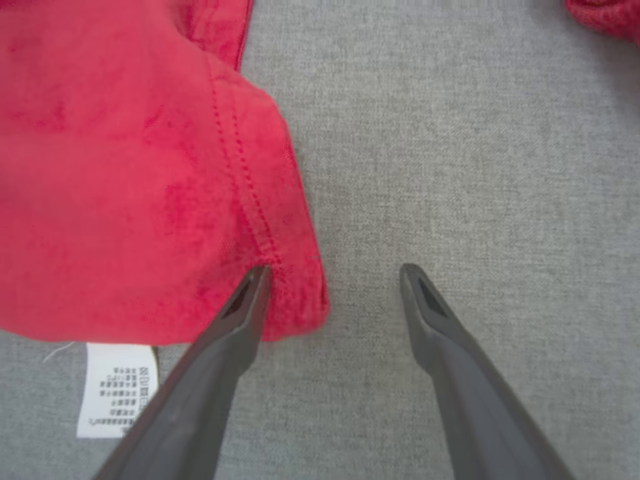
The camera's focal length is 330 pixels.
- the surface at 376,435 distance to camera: 9.9 centimeters
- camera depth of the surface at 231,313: 8.8 centimeters
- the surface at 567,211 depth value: 10.0 centimeters
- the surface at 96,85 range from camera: 12.7 centimeters
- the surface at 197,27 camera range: 12.3 centimeters
